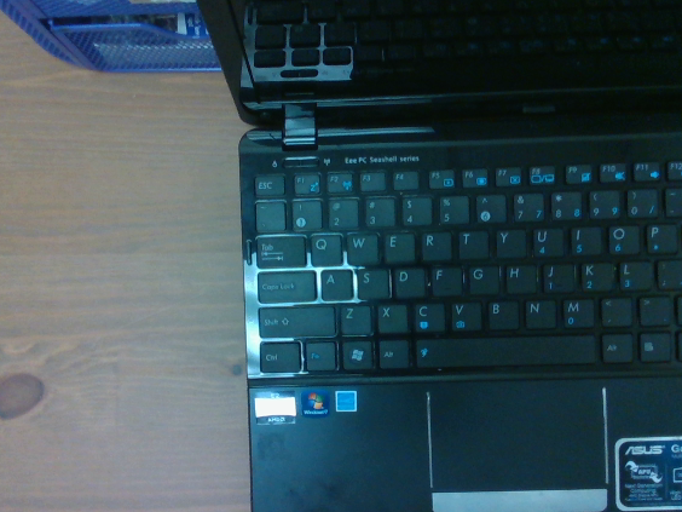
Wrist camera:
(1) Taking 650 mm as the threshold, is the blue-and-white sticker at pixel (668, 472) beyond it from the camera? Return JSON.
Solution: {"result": false}
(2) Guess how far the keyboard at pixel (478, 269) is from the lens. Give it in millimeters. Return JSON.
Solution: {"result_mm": 306}
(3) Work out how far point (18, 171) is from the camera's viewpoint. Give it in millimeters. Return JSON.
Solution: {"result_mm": 347}
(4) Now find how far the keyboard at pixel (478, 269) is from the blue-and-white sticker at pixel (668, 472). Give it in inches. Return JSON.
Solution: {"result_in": 4.4}
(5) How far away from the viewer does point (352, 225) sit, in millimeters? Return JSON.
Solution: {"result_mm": 308}
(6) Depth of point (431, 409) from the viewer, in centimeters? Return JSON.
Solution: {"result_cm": 30.2}
